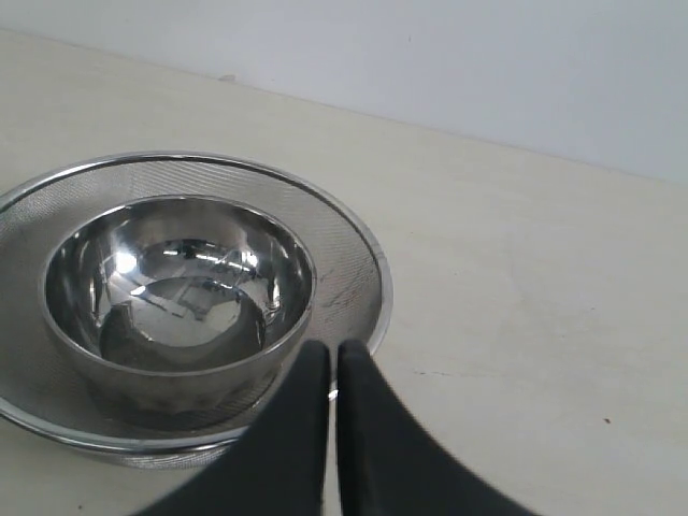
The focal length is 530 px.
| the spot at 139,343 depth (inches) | 11.3 |
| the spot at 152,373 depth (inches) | 9.3 |
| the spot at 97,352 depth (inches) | 11.3 |
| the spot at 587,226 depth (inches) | 21.1 |
